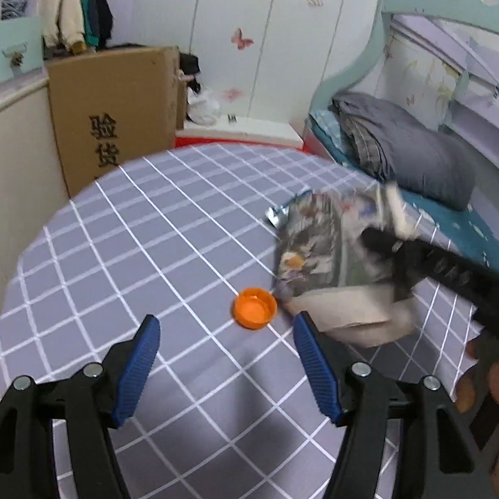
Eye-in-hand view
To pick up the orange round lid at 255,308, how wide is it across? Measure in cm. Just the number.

3.0

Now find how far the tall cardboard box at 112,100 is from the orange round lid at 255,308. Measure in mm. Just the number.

860

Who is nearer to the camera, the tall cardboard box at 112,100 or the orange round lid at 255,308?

orange round lid

